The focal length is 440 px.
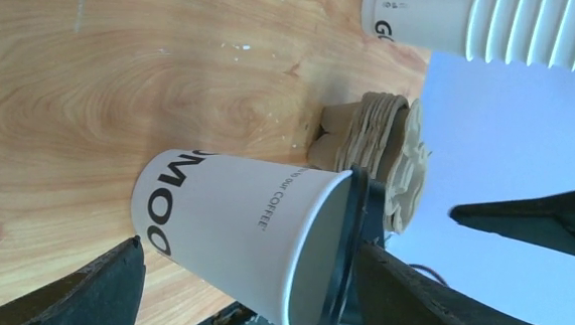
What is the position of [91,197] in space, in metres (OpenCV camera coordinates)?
(-0.100, 0.018, 0.213)

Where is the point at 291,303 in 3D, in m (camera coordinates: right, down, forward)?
(0.001, 0.062, 0.187)

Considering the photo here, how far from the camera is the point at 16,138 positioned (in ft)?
0.564

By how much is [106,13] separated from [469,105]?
0.752 m

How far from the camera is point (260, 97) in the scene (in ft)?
1.098

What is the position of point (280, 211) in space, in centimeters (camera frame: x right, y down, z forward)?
(-0.4, 2.2, 19.0)

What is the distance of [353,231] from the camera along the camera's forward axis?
0.199 m

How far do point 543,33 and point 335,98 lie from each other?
18.6 cm

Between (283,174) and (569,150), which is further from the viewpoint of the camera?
(569,150)

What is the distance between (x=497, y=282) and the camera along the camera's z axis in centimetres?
83.4

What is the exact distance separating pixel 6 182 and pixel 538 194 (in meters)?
0.829

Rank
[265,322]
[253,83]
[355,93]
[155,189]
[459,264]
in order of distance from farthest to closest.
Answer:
1. [459,264]
2. [355,93]
3. [265,322]
4. [253,83]
5. [155,189]

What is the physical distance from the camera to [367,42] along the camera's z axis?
50.7 centimetres

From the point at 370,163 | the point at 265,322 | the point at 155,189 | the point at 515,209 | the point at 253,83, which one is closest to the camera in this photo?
the point at 515,209

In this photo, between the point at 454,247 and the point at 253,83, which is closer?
the point at 253,83

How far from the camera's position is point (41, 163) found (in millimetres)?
185

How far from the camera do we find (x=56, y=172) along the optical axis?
19.2 centimetres

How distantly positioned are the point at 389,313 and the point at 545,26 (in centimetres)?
36.3

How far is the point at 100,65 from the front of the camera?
0.201 meters

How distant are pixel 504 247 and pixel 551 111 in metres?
0.252

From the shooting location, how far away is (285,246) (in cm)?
18.2

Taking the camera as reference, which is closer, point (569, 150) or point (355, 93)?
point (355, 93)

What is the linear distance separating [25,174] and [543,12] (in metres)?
0.401
